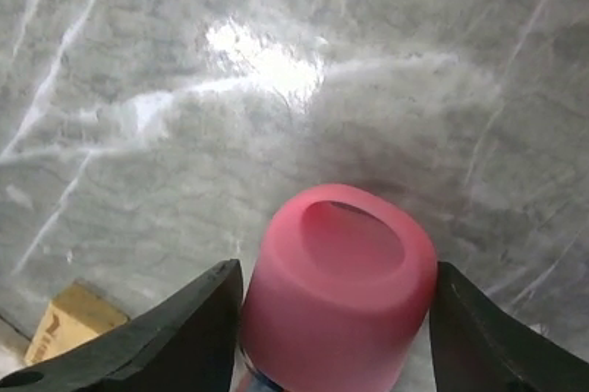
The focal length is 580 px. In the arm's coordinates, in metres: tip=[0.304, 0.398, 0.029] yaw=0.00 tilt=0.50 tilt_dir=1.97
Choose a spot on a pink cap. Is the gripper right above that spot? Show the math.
Pink cap: pixel (340, 288)
Going straight down, the gripper lands at: (333, 276)
Gap right in the image ≈ 0.007 m
Gap up in the image ≈ 0.011 m (as if seen from straight overhead; perspective puts the point's pixel below the landing spot)
Image right, in the arm's axes = (cos(yaw), sin(yaw)) = (cos(0.00), sin(0.00)) = (1.000, 0.000)
Image up, in the arm's axes = (-sin(yaw), cos(yaw)) = (0.000, 1.000)
Move = gap right × image right + gap up × image up = 0.007 × (1.000, 0.000) + 0.011 × (0.000, 1.000) = (0.007, 0.011) m
Goal = tip + move = (0.304, 0.398) + (0.007, 0.011) = (0.311, 0.409) m
Distance to move = √(0.007² + 0.011²) = 0.013 m
Lined up (within 0.02 m)? 0.013 < 0.02, so yes
